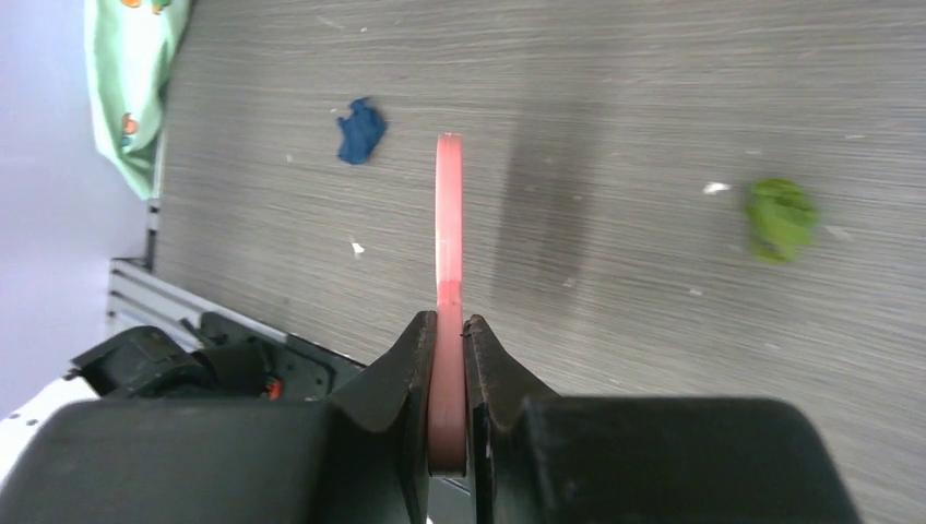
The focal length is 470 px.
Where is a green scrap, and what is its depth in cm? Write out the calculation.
Pixel: (782, 215)
Endpoints: (778, 179), (787, 261)
Apparent size = √((787 − 778)² + (261 − 179)²) = 82 px
Real size ≈ 4.6 cm
Depth = focal length × real size / apparent size = 470 × 4.6 / 82 = 26.4 cm
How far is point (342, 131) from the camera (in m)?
0.417
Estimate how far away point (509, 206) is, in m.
0.348
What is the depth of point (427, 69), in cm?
37.9
